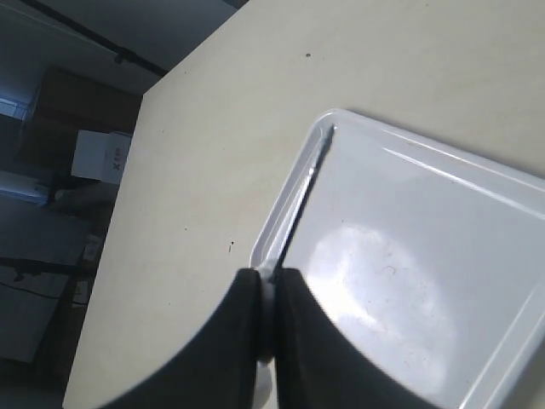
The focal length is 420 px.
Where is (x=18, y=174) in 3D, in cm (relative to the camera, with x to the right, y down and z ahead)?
(-179.2, -8.8, 300.5)

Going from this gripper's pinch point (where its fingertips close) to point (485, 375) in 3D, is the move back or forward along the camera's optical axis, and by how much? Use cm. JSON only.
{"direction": "forward", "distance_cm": 11.2}

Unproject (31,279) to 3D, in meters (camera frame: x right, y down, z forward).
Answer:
(-0.985, 0.384, 1.747)

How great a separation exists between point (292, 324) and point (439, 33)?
0.32m

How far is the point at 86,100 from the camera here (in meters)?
1.91

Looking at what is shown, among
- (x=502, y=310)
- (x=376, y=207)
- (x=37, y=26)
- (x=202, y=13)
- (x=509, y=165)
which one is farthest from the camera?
(x=37, y=26)

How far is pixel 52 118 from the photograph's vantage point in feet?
5.99

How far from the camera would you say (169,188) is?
28.53 inches

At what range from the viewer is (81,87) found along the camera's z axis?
190.8 cm

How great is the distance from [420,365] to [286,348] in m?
0.22

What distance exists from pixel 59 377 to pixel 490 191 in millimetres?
2018

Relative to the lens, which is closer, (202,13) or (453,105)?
(453,105)

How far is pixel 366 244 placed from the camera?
1.078 feet

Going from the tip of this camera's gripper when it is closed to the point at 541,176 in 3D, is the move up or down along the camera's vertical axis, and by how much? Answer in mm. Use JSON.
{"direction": "up", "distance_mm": 38}

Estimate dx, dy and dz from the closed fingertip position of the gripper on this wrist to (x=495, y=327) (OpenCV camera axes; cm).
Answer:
(12.6, 4.7, 11.7)

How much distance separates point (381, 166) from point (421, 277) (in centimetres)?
9.6

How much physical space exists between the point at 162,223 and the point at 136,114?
145.8 cm

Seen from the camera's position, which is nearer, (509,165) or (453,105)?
(509,165)

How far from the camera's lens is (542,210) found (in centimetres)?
23.2

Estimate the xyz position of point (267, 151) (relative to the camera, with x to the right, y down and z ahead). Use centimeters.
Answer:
(-0.4, -4.2, 49.4)

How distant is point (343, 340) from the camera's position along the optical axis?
0.266ft

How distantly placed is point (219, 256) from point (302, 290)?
42.5 cm

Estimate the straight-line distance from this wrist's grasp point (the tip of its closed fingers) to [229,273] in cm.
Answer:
37.5

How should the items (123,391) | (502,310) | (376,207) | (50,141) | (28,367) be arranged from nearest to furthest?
(502,310), (376,207), (123,391), (28,367), (50,141)

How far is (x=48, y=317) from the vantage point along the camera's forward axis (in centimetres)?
177.9

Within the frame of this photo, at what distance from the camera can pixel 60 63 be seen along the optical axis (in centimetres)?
183.2

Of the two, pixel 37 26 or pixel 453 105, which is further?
pixel 37 26
